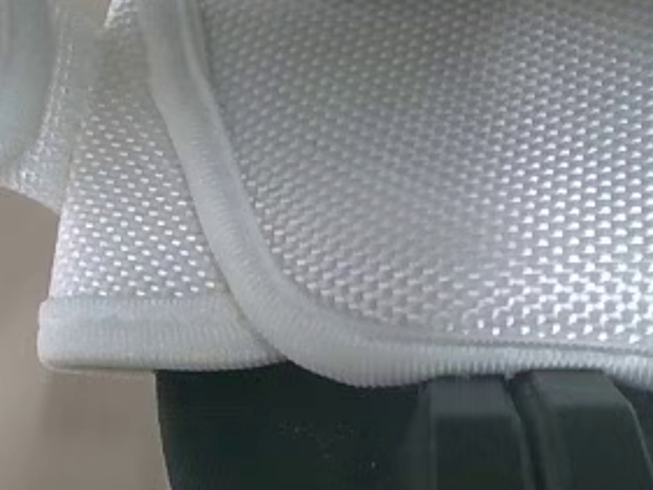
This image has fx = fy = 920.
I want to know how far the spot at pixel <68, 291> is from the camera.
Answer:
About 4.3 in
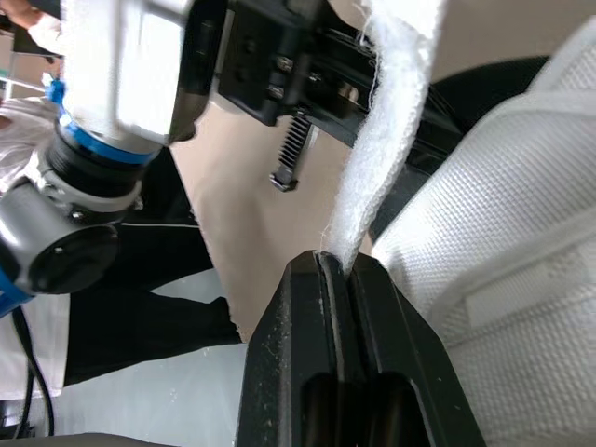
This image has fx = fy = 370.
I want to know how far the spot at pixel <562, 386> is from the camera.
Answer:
About 2.5 in
